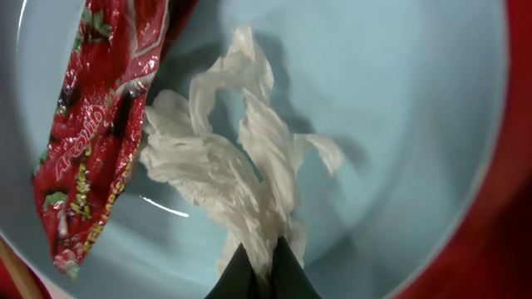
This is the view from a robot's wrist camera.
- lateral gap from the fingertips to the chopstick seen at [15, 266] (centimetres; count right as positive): -13
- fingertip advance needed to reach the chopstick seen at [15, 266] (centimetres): 3
